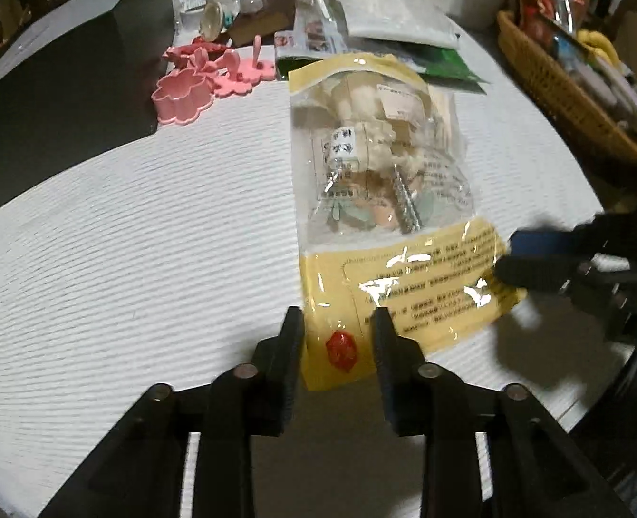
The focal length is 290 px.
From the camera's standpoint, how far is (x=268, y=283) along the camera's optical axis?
0.168 meters

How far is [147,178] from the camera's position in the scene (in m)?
0.189

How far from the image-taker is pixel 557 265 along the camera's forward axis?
93 mm

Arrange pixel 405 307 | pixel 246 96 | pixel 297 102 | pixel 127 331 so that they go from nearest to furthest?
1. pixel 405 307
2. pixel 127 331
3. pixel 297 102
4. pixel 246 96

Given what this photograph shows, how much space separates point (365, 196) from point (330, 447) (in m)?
0.135

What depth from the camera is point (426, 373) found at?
0.074 meters

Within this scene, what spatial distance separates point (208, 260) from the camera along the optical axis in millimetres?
171

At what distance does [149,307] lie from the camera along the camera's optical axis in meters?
0.157

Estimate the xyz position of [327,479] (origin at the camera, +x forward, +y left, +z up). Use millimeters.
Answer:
(128, -3, -121)

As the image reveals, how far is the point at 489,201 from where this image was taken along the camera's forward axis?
200 mm

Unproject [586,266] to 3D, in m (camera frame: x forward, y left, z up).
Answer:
(0.079, -0.104, -0.005)

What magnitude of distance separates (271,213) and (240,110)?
0.106m

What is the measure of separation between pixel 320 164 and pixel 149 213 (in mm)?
123

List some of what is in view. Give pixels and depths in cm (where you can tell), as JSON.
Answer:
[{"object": "wicker basket", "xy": [562, 77], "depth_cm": 19.2}, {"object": "black box", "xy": [44, 77]}]

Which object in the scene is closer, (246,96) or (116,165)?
(116,165)

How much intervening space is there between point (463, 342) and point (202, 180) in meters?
0.204

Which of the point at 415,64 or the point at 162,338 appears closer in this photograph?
the point at 162,338

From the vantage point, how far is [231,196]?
0.187 metres
